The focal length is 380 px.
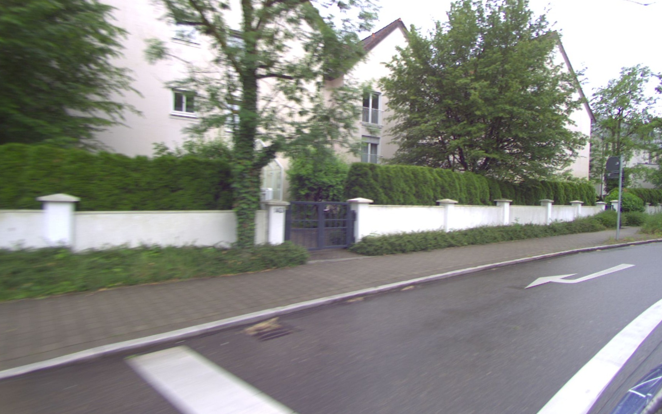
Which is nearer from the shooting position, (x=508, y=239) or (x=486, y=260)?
(x=486, y=260)

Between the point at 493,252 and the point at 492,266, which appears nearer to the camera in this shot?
the point at 492,266

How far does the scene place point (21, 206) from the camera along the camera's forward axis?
21.3 ft

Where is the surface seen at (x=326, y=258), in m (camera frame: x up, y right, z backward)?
(-1.13, -0.09, -8.81)

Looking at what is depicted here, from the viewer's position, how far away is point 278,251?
8003 mm

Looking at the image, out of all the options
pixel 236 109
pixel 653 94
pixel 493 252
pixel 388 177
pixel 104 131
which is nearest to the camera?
pixel 236 109

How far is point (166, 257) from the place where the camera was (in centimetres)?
690

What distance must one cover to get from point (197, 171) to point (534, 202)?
15131 millimetres

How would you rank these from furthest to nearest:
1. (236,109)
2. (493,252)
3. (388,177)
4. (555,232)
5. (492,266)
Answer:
(555,232)
(388,177)
(493,252)
(492,266)
(236,109)

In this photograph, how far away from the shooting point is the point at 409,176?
39.4 ft

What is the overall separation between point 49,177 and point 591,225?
20874 mm

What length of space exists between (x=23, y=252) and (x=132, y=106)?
8615 millimetres

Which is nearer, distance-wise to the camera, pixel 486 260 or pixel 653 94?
pixel 486 260

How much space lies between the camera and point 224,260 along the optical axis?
288 inches

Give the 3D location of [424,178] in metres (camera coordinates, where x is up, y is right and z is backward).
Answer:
(0.90, 3.07, -12.49)

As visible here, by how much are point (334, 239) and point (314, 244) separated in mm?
1488

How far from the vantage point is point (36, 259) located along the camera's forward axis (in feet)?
19.6

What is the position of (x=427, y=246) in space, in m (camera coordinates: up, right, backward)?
(-1.05, 2.70, -10.61)

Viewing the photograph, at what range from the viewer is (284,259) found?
7.85 metres

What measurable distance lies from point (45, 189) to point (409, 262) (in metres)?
7.09

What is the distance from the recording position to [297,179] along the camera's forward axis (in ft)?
45.5

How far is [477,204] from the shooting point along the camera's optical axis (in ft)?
45.3

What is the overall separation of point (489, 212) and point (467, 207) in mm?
1485
